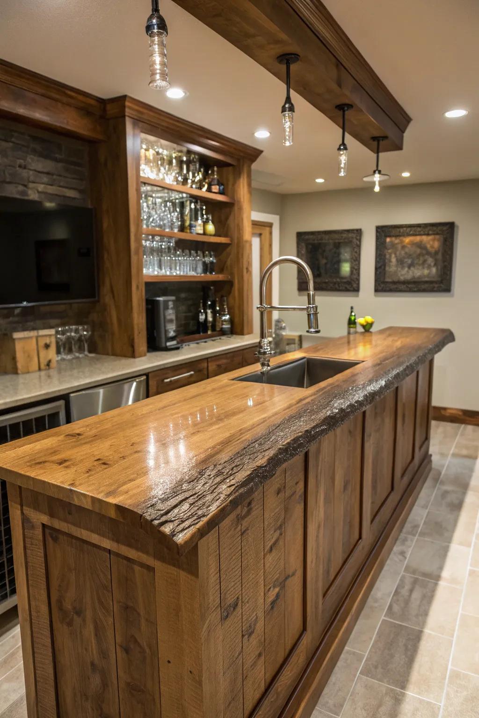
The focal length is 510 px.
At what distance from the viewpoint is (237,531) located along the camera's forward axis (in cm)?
129

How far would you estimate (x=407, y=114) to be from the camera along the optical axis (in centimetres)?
323

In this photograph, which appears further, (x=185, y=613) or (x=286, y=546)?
(x=286, y=546)

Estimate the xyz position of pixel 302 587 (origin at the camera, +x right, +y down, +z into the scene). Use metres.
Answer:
(0.21, 0.78, 1.73)

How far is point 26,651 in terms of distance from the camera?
1.43m

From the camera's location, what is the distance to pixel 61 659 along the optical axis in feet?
4.58

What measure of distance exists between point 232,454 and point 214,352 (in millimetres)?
2446

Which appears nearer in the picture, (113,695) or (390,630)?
(113,695)

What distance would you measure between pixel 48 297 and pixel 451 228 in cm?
416

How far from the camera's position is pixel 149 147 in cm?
362

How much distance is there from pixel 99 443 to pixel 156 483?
35 cm

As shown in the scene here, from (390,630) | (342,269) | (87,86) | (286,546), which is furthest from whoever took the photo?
(342,269)

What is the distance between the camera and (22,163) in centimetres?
298

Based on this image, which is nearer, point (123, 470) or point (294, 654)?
point (123, 470)

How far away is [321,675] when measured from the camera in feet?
6.06

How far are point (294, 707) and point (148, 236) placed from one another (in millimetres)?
2968

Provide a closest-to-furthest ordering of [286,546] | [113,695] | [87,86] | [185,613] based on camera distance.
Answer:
[185,613], [113,695], [286,546], [87,86]

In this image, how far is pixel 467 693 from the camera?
1890 mm

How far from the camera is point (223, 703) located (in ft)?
4.15

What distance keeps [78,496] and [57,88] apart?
8.24 feet

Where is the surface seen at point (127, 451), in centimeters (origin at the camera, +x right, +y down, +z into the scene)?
(-30, 24, 135)

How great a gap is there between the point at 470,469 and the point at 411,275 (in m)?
2.32

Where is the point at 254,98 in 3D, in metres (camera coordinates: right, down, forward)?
(0.09, -1.51, 2.95)
